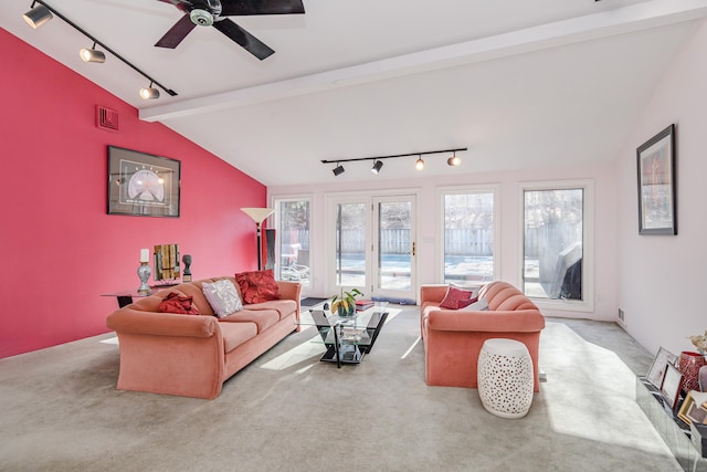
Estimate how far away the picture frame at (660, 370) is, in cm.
228.9
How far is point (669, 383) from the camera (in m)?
2.062
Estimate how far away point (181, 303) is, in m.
2.910
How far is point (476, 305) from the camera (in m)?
2.939
